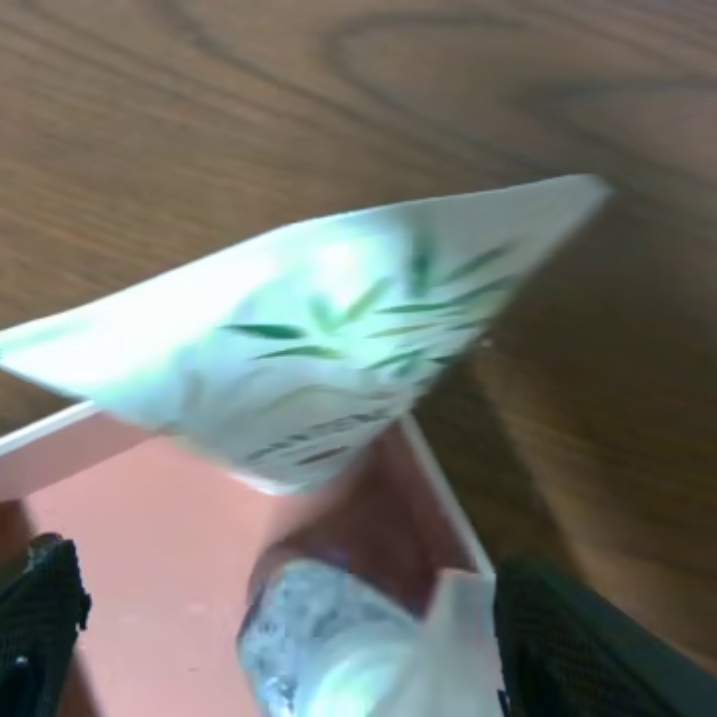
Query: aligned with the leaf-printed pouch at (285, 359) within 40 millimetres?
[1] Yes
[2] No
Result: 1
